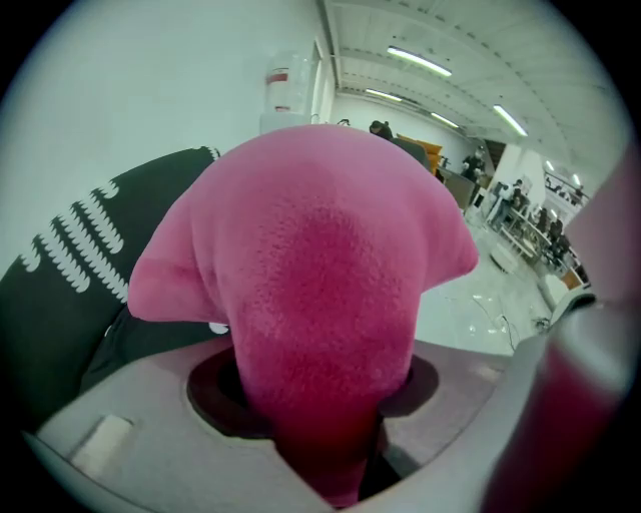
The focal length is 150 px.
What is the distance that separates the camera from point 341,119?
4338 millimetres

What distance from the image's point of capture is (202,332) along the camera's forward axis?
0.769ft

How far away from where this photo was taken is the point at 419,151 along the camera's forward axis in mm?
910

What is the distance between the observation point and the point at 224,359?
61mm

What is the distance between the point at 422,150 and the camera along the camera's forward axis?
895mm

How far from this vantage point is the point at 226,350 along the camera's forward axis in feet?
0.21
